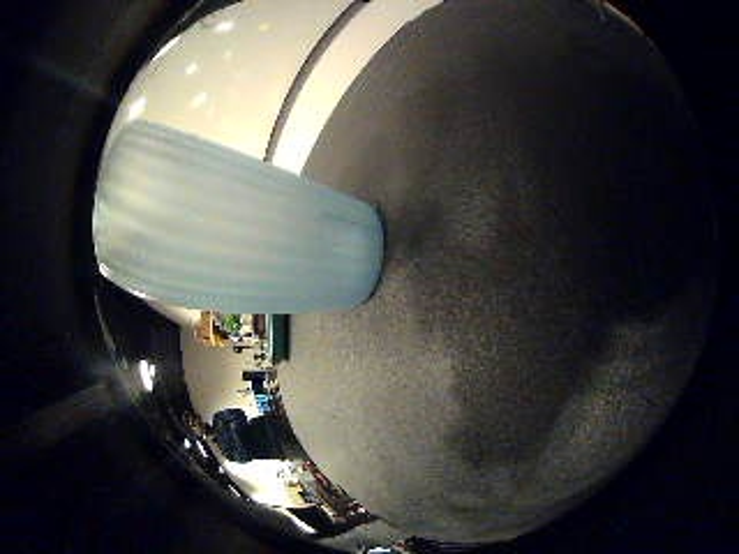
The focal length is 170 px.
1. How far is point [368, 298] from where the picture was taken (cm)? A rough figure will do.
10 cm
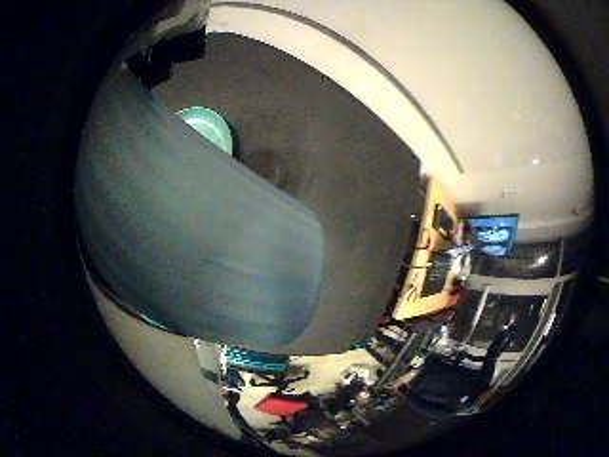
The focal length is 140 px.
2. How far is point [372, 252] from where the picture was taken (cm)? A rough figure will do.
41 cm
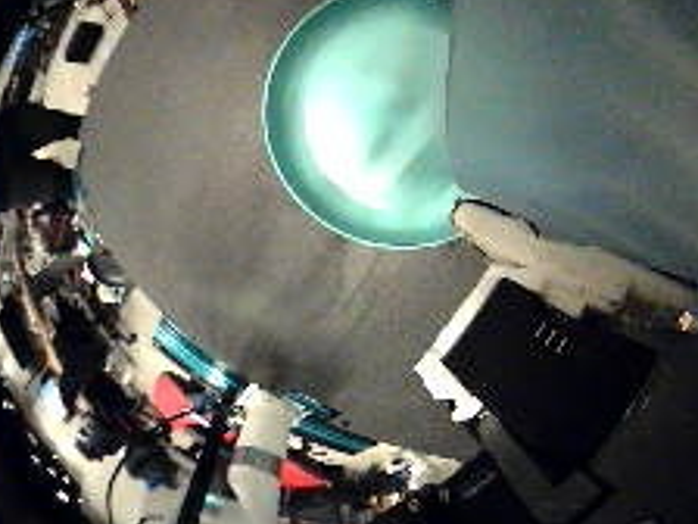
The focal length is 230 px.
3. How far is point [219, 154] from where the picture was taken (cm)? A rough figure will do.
23 cm
